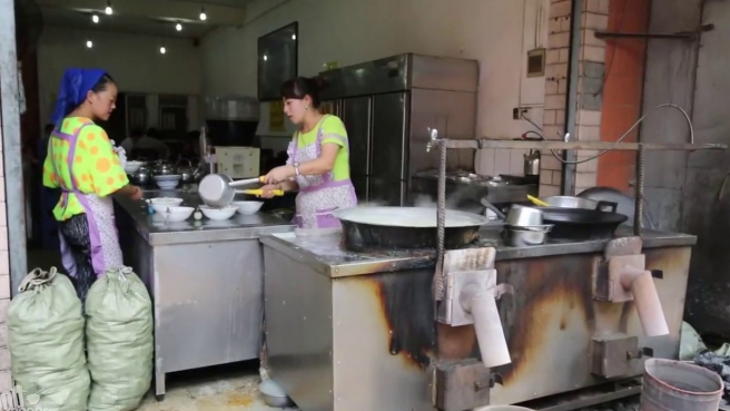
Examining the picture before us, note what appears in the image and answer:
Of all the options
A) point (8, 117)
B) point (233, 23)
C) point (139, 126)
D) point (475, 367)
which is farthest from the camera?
point (139, 126)

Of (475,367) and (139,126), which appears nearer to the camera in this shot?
(475,367)

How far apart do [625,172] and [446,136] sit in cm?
130

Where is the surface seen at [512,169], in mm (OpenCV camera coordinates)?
(1079, -261, 4051)

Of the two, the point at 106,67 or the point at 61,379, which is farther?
the point at 106,67

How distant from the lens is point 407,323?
202 cm

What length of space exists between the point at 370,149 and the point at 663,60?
2268mm

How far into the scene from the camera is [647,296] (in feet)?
7.26

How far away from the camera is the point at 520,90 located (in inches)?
155

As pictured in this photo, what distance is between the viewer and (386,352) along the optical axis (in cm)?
200

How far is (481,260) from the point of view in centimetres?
199

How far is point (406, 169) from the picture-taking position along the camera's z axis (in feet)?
14.1

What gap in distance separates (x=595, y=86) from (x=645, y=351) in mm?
1807

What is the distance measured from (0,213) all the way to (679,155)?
3841 mm

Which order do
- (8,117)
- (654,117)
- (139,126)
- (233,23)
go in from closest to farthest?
(8,117), (654,117), (233,23), (139,126)

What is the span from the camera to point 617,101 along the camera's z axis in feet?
12.2

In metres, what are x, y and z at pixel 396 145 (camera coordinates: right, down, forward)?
(0.25, -0.48, 4.37)

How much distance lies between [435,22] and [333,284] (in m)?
3.52

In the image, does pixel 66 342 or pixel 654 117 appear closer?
pixel 66 342

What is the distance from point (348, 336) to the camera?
193cm

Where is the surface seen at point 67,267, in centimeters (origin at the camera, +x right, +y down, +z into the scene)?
(-166, 35, 306)

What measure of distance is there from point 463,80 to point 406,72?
0.46m

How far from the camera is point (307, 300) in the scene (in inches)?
83.4
